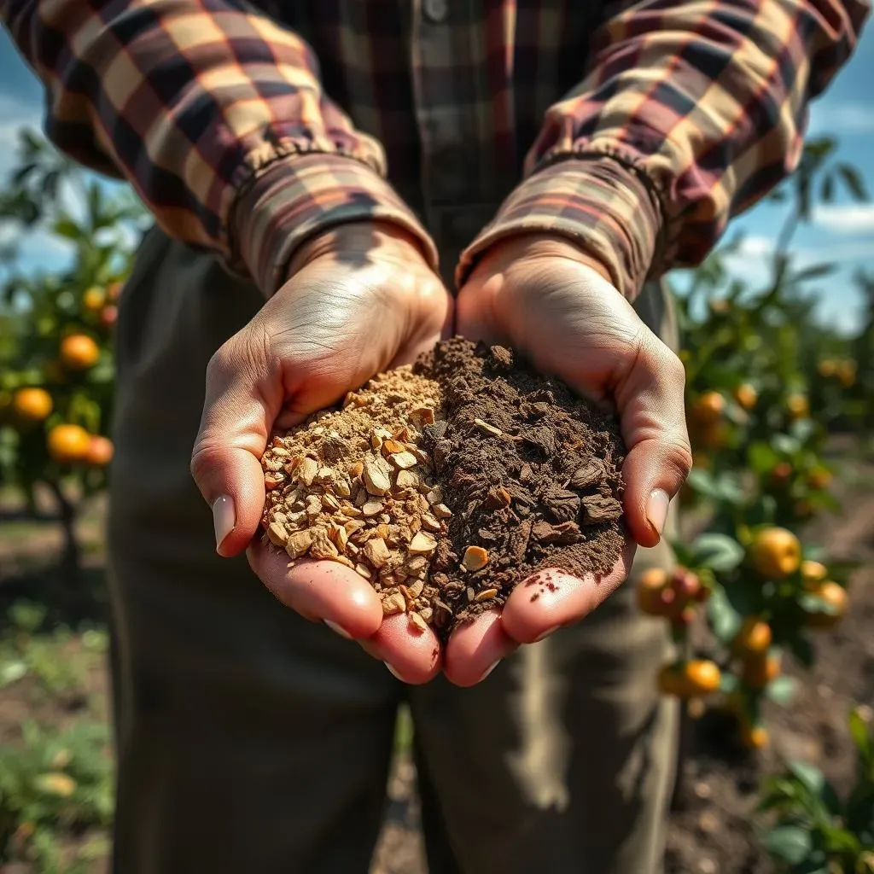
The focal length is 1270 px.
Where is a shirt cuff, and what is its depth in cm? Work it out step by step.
Pixel: (311, 212)
Opposite edges: (235, 230), (395, 191)
Size in pixels = sqrt((395 - 235)^2 + (230 - 191)^2) = 165 px
Actual size: about 8.8 cm
Depth = focal length * actual size / size in pixels = 1270 * 8.8 / 165 = 67.7 cm
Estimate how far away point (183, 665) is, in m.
0.753
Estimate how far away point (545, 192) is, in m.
0.687
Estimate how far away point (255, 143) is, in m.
0.688
